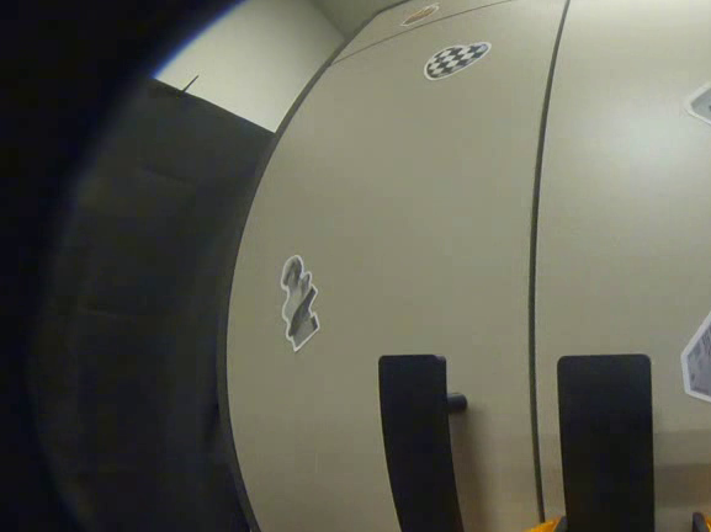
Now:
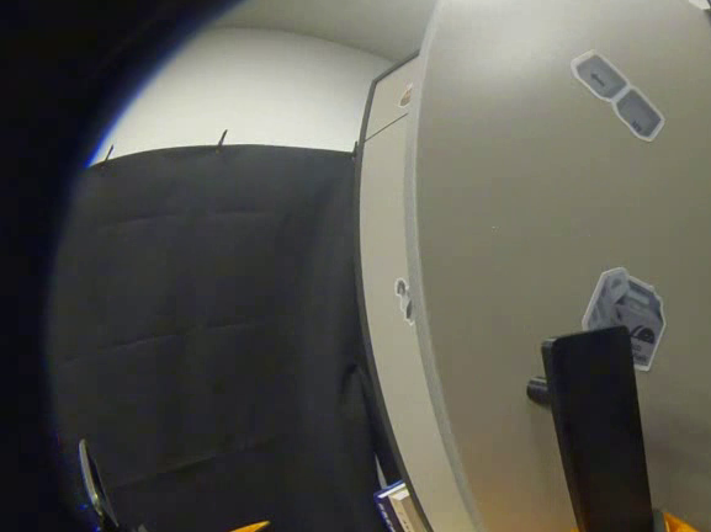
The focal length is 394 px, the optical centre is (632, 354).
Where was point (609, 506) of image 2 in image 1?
moved
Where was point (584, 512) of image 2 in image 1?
moved
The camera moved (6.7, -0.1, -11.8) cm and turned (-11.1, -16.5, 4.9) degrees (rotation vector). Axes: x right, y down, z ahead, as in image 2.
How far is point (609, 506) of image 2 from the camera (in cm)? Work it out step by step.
Match in image 1: it moved, so can't triangulate
Estimated depth ~ 12.5 cm
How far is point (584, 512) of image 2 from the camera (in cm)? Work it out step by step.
Match in image 1: it moved, so can't triangulate
Estimated depth ~ 12.0 cm
